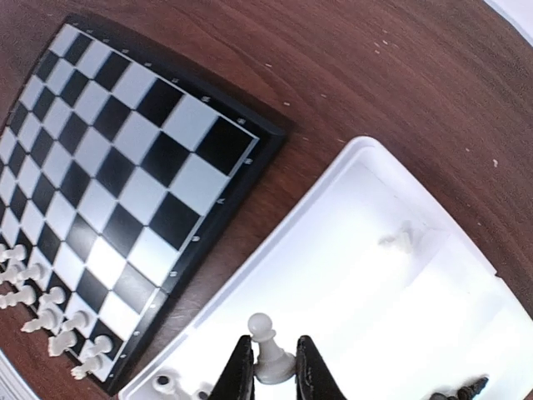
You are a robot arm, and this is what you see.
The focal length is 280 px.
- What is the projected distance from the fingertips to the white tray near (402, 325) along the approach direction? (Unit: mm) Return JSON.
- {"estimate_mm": 69}
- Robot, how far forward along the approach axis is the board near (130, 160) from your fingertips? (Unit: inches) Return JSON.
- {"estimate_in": 4.9}
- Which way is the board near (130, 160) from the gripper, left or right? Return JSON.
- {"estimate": "left"}
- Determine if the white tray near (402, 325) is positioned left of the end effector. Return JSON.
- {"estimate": false}
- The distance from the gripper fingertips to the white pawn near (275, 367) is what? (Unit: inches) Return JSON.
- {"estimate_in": 0.5}
